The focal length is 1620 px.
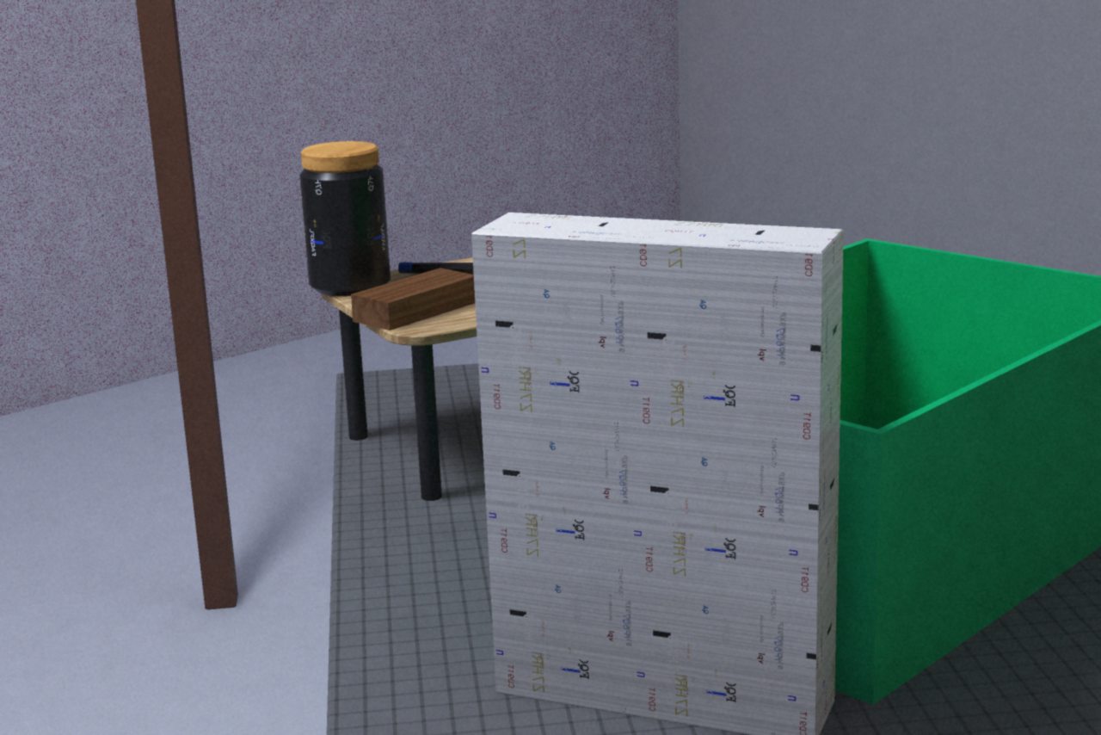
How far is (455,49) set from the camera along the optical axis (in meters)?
4.419

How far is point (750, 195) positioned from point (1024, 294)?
3.682 m

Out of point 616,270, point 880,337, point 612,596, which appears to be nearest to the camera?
point 616,270

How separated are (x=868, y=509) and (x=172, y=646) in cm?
194.2

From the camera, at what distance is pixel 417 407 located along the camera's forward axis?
125.4 cm

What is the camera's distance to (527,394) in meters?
0.913

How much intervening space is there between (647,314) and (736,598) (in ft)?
0.553

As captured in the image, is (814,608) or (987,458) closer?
(814,608)

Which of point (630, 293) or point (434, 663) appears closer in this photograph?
point (630, 293)

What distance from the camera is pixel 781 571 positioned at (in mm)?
888

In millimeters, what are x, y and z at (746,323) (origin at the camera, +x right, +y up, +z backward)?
(103, 23, -852)

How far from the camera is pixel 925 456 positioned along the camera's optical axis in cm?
94.3

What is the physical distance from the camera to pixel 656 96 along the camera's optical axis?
16.256 ft

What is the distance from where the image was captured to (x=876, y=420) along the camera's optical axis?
1.365 metres

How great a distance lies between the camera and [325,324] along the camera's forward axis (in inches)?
170.46

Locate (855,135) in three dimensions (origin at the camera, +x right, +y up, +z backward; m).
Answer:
(0.852, 0.648, -4.527)

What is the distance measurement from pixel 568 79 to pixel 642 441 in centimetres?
391.3
